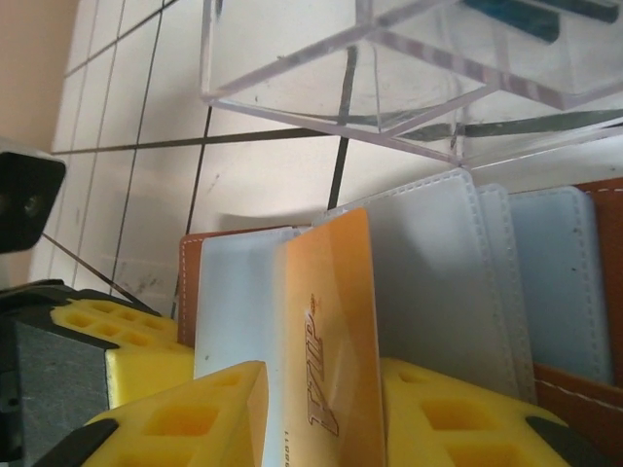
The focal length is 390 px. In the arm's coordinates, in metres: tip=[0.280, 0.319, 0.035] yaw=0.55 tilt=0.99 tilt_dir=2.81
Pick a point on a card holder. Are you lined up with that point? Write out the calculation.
Card holder: pixel (552, 219)
Where the gripper would land, going straight down: (319, 379)
Gap right in the image ≈ 0.050 m
Gap up in the image ≈ 0.034 m
Image right, in the arm's axes = (cos(yaw), sin(yaw)) = (cos(0.55), sin(0.55)) = (0.853, 0.523)
Image up, in the arm's axes = (-sin(yaw), cos(yaw)) = (-0.523, 0.853)
Move = gap right · image right + gap up · image up = 0.050 · (0.853, 0.523) + 0.034 · (-0.523, 0.853) = (0.025, 0.055) m
New position = tip + move = (0.280, 0.319) + (0.025, 0.055) = (0.305, 0.374) m
Distance to move = √(0.025² + 0.055²) = 0.060 m
Lined up (within 0.02 m)? 0.060 ≥ 0.02, so no
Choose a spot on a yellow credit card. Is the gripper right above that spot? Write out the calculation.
Yellow credit card: pixel (332, 375)
Where the gripper would land, going straight down: (319, 379)
Gap right in the image ≈ 0.005 m
Gap up in the image ≈ 0.002 m
Image right, in the arm's axes = (cos(yaw), sin(yaw)) = (cos(0.55), sin(0.55)) = (0.853, 0.523)
Image up, in the arm's axes = (-sin(yaw), cos(yaw)) = (-0.523, 0.853)
Move = gap right · image right + gap up · image up = 0.005 · (0.853, 0.523) + 0.002 · (-0.523, 0.853) = (0.003, 0.004) m
New position = tip + move = (0.280, 0.319) + (0.003, 0.004) = (0.283, 0.323) m
Distance to move = √(0.003² + 0.004²) = 0.005 m
Lined up (within 0.02 m)? 0.005 < 0.02, so yes
